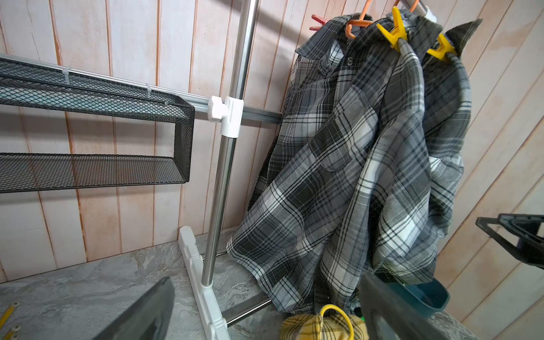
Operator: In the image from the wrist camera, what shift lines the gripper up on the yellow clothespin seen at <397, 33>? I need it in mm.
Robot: right 169 / up 129
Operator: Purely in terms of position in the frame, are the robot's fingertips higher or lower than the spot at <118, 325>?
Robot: higher
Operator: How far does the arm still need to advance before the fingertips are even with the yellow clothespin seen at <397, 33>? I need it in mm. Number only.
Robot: 235
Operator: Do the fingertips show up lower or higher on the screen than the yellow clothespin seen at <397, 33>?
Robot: lower
